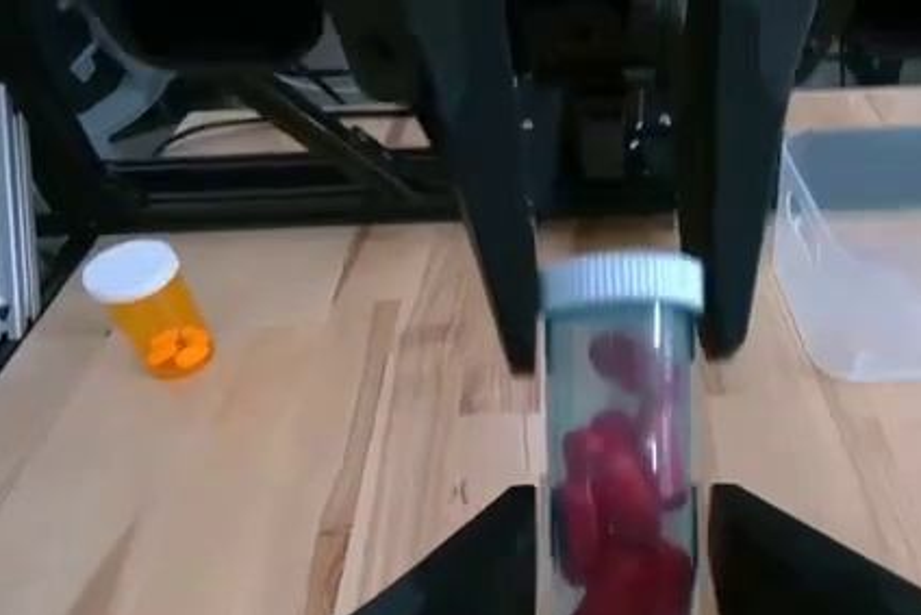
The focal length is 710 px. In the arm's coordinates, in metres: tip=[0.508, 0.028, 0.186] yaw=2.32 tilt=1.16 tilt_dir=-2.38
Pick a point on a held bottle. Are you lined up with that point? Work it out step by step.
Held bottle: at (622, 500)
Where the gripper would land if it went straight down: (633, 508)
Gap right in the picture ≈ -0.003 m
Gap up in the picture ≈ -0.007 m
Picture right, in the arm's axes = (cos(yaw), sin(yaw)) = (cos(2.32), sin(2.32)) = (-0.681, 0.732)
Picture up, in the arm's axes = (-sin(yaw), cos(yaw)) = (-0.732, -0.681)
Move = gap right * picture right + gap up * picture up = -0.003 * (-0.681, 0.732) + (-0.007) * (-0.732, -0.681) = (0.007, 0.003) m
Target = tip + move = (0.508, 0.028) + (0.007, 0.003) = (0.515, 0.031) m
Length of the move = sqrt(0.007^2 + 0.003^2) = 0.008 m
Lined up (within 0.02 m)? 0.008 < 0.02, so yes
